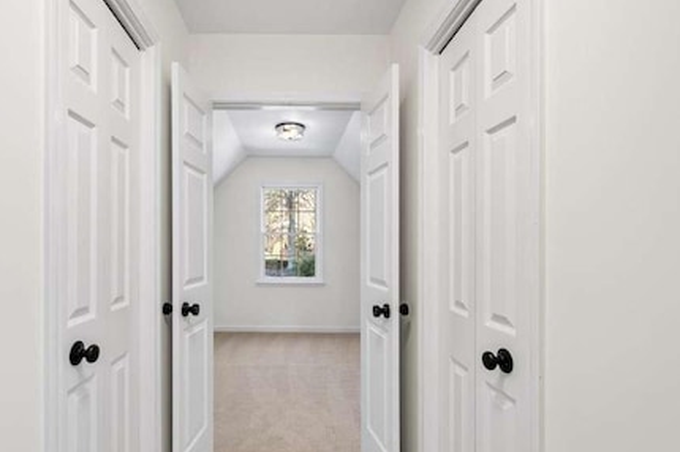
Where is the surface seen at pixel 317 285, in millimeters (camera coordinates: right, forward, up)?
(-370, 6698, -885)

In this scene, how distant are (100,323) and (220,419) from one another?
6.60 ft

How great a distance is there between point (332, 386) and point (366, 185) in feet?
7.08

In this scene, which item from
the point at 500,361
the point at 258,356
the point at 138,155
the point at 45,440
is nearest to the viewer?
the point at 45,440

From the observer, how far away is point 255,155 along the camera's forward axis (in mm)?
6611

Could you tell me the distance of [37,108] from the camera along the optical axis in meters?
0.96

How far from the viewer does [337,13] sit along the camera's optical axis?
95.8 inches

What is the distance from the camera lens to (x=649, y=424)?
2.82ft

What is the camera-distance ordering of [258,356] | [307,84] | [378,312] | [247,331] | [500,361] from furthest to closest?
[247,331]
[258,356]
[307,84]
[378,312]
[500,361]

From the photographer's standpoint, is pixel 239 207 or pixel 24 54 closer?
pixel 24 54

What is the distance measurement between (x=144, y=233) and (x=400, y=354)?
1351 millimetres

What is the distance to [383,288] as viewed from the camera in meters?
2.16

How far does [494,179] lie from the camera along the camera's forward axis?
144 cm

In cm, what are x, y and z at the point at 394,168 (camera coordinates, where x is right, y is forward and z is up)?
(22, 201, 24)

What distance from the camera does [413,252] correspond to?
209 centimetres

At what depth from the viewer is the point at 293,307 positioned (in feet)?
21.8

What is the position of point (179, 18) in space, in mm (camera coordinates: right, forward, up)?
(-845, 2330, 1082)

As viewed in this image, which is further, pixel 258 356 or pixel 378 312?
pixel 258 356

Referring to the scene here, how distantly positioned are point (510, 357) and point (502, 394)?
0.50 feet

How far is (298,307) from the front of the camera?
665cm

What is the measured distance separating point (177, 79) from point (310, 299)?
5065 mm

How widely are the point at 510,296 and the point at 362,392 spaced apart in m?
1.44

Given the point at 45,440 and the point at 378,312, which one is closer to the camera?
the point at 45,440
